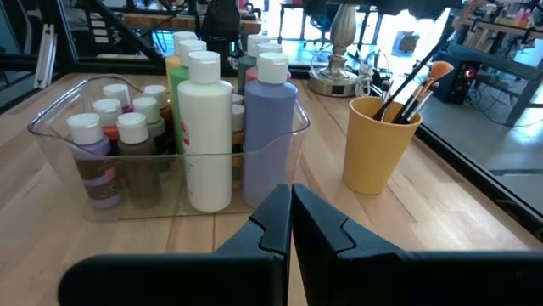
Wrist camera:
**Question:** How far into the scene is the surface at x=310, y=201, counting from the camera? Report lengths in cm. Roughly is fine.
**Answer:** 9 cm

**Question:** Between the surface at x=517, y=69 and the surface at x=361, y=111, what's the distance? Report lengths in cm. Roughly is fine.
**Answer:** 340 cm

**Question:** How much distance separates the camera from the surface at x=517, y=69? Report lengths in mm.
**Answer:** 2693 mm

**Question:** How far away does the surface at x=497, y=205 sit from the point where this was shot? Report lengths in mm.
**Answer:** 349 mm

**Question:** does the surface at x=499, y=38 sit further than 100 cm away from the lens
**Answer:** Yes

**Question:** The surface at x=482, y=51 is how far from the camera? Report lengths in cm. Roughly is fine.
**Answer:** 305 cm

